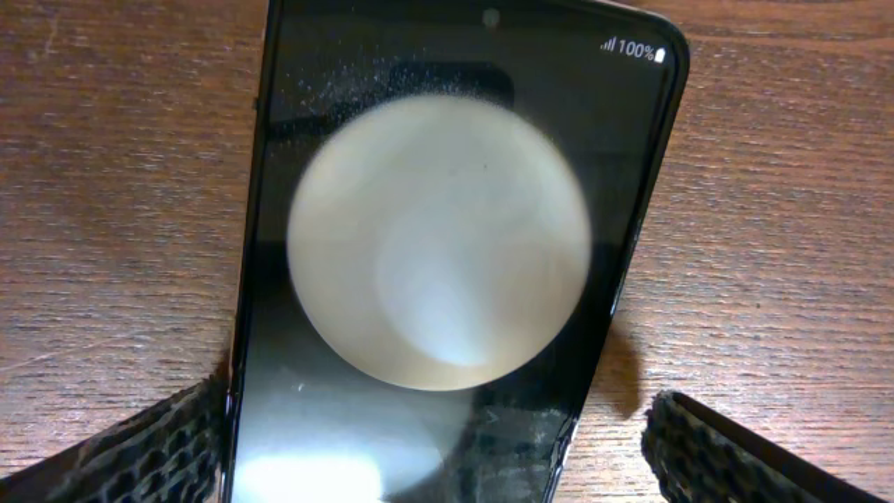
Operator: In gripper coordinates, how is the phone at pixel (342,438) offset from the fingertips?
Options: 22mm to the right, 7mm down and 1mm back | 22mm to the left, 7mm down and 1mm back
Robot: 22mm to the left, 7mm down and 1mm back
